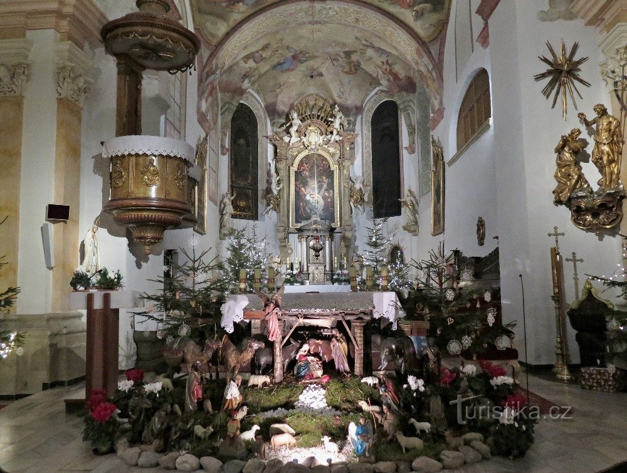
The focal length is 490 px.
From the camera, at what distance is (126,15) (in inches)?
263

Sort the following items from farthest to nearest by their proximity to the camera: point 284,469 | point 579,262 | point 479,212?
1. point 479,212
2. point 579,262
3. point 284,469

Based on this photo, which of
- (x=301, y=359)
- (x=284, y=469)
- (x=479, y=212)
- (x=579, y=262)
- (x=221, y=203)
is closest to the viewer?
(x=284, y=469)

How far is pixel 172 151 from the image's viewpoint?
683 centimetres

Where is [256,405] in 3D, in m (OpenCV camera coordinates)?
(-0.59, 1.76, 5.05)

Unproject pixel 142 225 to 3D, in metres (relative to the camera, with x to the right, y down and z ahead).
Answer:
(-2.50, -0.16, 7.07)

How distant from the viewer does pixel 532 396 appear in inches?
223

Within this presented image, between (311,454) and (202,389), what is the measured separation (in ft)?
4.83

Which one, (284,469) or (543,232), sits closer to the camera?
(284,469)

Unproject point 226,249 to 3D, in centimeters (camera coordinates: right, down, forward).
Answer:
(-288, 41, 1598)

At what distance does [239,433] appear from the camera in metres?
4.30

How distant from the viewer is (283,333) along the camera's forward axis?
20.1ft

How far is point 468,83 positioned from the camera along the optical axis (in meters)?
11.5

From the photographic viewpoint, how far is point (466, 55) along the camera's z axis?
449 inches

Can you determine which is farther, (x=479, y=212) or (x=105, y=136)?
(x=479, y=212)

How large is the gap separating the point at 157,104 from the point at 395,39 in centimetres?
871

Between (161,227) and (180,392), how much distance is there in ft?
9.16

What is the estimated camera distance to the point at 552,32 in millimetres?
7879

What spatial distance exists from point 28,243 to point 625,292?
26.6ft

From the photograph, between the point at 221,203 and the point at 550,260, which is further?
the point at 221,203

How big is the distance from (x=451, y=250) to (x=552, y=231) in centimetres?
504

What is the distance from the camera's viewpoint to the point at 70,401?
548 cm

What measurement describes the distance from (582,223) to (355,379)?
14.3ft
